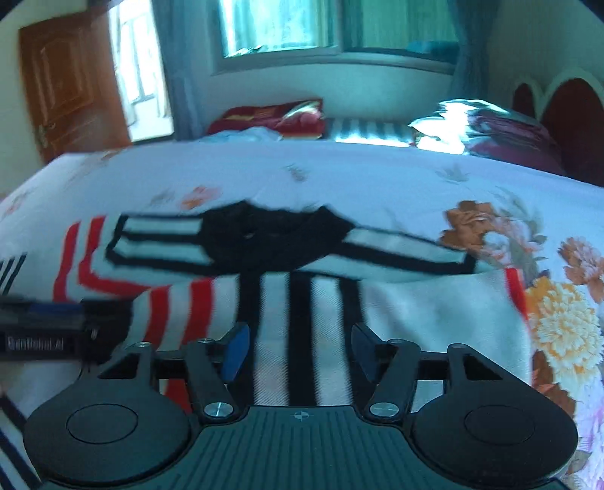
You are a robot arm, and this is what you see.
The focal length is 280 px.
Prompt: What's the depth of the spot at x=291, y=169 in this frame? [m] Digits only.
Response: 0.385

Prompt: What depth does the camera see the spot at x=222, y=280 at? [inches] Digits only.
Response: 8.3

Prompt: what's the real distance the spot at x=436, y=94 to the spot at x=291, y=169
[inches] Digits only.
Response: 62.8

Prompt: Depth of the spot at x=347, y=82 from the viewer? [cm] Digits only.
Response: 147.8

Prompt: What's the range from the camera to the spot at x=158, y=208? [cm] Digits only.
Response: 34.2

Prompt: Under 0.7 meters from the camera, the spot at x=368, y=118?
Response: No

